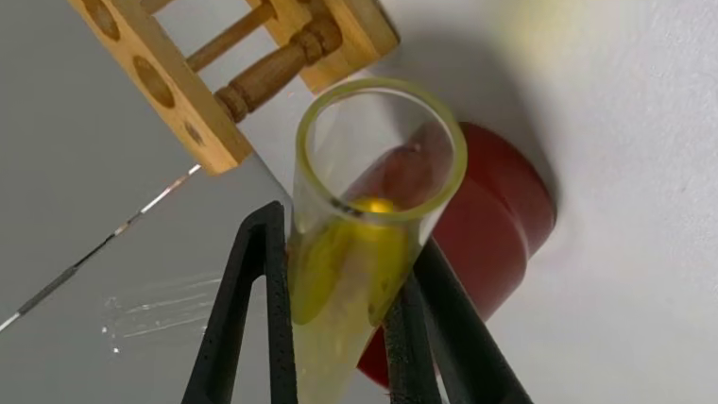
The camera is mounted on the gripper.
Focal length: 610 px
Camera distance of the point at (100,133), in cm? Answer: 39.7 centimeters
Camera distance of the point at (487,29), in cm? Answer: 21.7 centimeters
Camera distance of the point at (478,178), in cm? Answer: 23.4 centimeters
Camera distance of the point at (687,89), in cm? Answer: 18.1 centimeters
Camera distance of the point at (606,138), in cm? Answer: 21.2 centimeters
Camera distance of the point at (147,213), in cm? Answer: 41.1 centimeters
